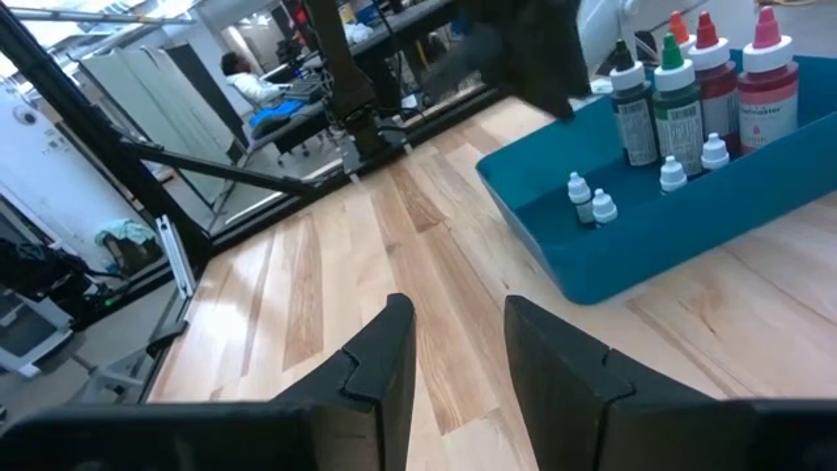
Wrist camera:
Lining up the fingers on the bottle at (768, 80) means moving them 23.7 cm right and 5.6 cm up.
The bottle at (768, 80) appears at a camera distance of 29.7 cm.
